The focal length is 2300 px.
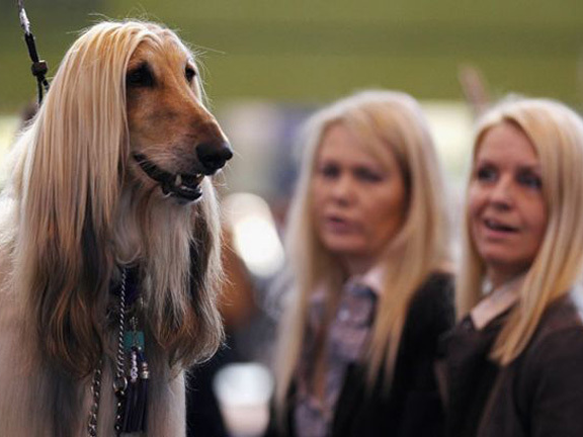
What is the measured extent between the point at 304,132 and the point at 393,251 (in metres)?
1.00

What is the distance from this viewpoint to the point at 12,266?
4.02 meters

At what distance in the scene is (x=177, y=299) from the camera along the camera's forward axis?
4091 millimetres

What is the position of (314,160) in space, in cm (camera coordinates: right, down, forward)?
(7, -19, 744)

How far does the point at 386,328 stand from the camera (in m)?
6.64

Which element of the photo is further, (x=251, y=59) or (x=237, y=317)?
(x=251, y=59)

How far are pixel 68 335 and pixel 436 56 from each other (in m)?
23.3

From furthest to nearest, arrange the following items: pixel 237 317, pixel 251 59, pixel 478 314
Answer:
pixel 251 59, pixel 237 317, pixel 478 314

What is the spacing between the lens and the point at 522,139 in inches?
232

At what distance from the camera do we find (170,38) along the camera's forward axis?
4173 millimetres

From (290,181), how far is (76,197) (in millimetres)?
24467

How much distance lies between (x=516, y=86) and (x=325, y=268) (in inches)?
765

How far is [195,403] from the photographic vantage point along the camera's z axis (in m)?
7.11

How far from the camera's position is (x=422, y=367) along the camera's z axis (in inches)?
259

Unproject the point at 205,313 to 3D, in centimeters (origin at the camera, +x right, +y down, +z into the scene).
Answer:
(-16, 17, 421)

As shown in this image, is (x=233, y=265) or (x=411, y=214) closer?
(x=411, y=214)

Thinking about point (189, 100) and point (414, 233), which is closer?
point (189, 100)

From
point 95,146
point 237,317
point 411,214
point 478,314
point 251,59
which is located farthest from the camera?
point 251,59

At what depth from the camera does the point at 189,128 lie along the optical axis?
395cm

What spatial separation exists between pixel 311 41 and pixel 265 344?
1414 cm

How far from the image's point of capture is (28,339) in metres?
3.92

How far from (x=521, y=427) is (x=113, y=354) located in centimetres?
151

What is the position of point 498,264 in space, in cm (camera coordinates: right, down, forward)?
(53, 12, 594)
